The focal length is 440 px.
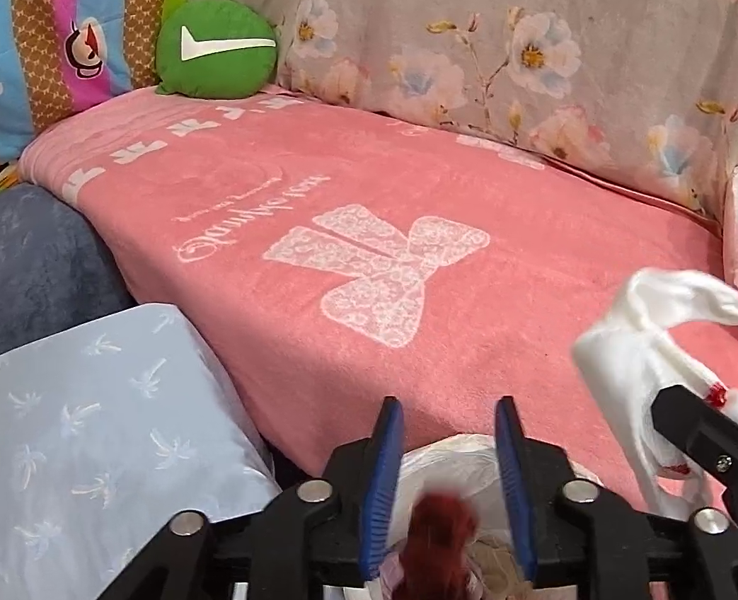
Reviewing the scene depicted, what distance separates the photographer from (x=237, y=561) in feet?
0.229

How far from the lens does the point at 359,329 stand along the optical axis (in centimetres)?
43.8

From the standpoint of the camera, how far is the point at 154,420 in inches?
14.94

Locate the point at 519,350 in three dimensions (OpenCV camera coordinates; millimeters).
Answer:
(158, 54, 437)

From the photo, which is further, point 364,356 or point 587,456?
point 364,356

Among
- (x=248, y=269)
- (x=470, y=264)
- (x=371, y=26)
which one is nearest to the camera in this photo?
(x=248, y=269)

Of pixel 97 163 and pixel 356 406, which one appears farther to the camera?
pixel 97 163

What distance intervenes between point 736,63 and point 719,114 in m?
0.116

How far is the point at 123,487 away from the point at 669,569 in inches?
15.78

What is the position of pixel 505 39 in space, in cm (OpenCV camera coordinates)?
(25.2, -52.8, 73.2)

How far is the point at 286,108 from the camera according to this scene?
3.198 feet

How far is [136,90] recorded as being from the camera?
0.962m

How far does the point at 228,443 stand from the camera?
374mm

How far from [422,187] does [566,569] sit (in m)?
0.675

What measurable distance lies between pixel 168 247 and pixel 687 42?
3.022ft

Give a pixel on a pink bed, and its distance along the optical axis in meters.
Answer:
(443, 274), 0.523 meters

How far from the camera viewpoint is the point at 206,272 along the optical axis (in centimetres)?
49.4

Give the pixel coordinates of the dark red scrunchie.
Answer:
[439,564]

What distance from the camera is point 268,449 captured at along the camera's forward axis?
0.578 m
